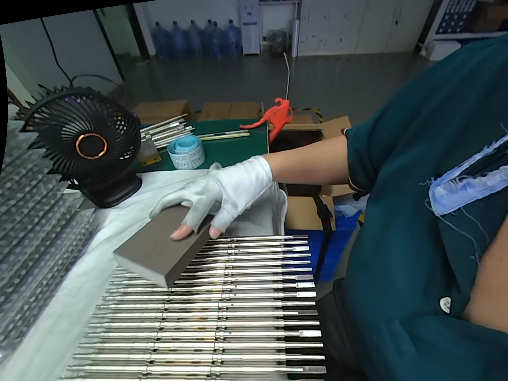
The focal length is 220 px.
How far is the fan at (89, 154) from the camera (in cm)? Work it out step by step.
Edges: (97, 90), (98, 207)
Physical size ≈ 19.3 cm
Apparent size = √((98 − 97)² + (207 − 90)²) = 117 px
Depth = focal length × physical size / apparent size = 220 × 19.3 / 117 = 36.3 cm
